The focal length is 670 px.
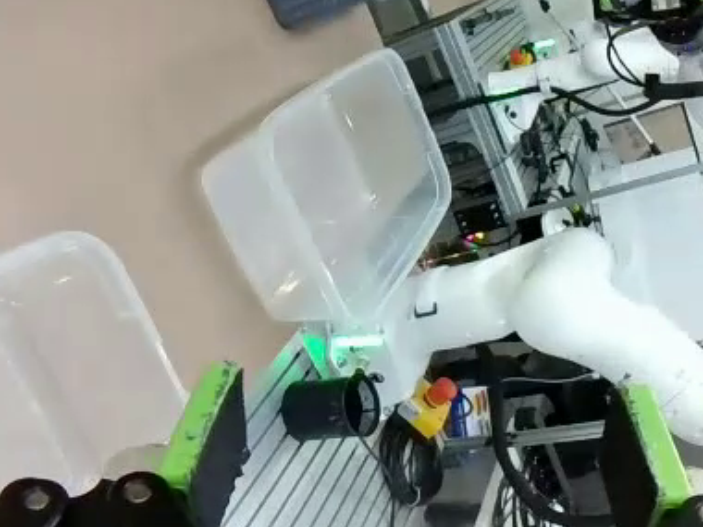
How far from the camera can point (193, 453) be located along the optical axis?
114 millimetres

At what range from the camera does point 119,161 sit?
0.52 metres

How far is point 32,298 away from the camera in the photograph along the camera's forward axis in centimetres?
43.5

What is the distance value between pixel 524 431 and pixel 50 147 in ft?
3.06

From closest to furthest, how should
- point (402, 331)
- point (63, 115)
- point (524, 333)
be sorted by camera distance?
point (63, 115) → point (524, 333) → point (402, 331)

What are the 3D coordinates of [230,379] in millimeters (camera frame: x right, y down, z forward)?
(-25, 24, 138)

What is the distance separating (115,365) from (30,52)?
248 millimetres

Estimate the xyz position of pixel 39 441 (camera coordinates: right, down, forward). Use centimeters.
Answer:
(-21.5, 12.4, 41.8)

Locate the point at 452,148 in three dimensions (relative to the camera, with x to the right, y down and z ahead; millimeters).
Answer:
(302, -344, 1979)

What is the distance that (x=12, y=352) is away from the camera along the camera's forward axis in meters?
0.41

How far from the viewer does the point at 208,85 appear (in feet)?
2.07

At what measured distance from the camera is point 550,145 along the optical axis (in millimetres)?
2064

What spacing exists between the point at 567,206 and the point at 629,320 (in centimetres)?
132.3

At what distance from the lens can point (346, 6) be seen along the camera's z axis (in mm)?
700

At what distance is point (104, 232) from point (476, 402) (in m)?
0.78

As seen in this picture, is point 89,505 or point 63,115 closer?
point 89,505

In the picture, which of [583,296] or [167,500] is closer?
[167,500]

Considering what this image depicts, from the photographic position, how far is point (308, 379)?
89.8 centimetres

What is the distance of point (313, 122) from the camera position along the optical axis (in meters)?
0.78

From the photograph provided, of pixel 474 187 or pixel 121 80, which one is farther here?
pixel 474 187

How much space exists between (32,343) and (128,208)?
14.5 cm

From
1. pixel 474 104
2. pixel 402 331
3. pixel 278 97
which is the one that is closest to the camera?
pixel 278 97

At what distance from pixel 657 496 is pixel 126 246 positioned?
478 millimetres
